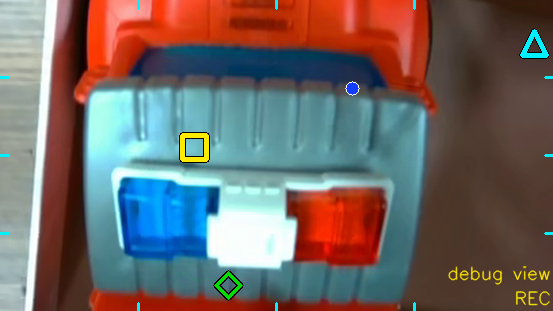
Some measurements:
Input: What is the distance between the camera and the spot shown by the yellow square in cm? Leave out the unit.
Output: 6.0
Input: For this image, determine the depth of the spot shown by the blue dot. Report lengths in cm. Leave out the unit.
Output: 6.1
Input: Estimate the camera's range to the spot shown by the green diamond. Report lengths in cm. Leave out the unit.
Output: 6.5
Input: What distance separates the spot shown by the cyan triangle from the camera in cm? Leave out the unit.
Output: 16.6
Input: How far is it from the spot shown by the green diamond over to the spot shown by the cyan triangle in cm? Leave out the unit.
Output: 15.5
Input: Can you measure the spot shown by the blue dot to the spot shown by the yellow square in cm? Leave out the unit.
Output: 2.3
